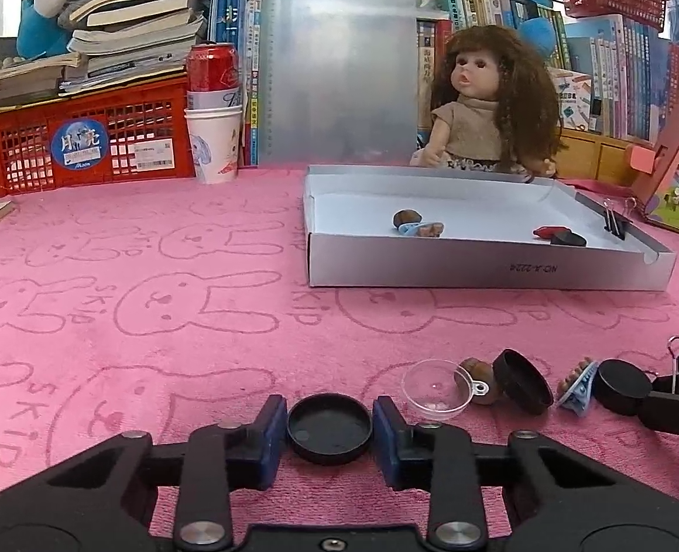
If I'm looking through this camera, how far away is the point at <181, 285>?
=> 280 millimeters
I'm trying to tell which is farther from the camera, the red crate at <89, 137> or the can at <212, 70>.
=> the red crate
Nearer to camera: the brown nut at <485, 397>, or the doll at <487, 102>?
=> the brown nut
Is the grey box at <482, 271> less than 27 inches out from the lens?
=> yes
